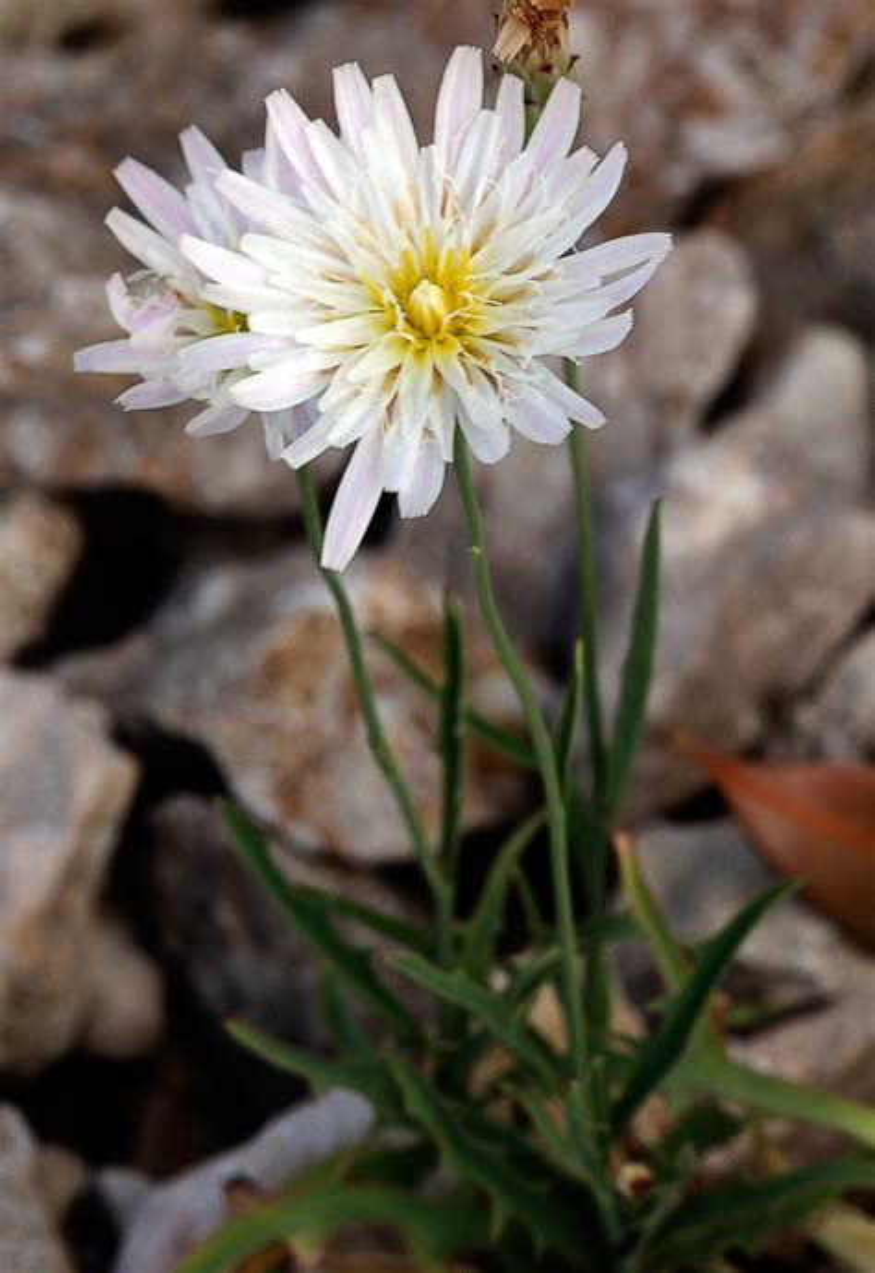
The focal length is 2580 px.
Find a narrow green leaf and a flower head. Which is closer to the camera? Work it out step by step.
Narrow green leaf: pixel (634, 674), depth ≈ 25.3 cm
Flower head: pixel (421, 281), depth ≈ 19.8 cm
Comparison: 19.8 < 25.3
Answer: flower head
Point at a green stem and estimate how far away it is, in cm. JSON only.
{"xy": [593, 725], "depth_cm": 25.8}
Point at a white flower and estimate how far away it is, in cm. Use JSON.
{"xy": [178, 297], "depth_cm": 21.4}
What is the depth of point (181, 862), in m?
0.33
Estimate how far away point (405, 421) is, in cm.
19.3
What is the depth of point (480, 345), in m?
0.20
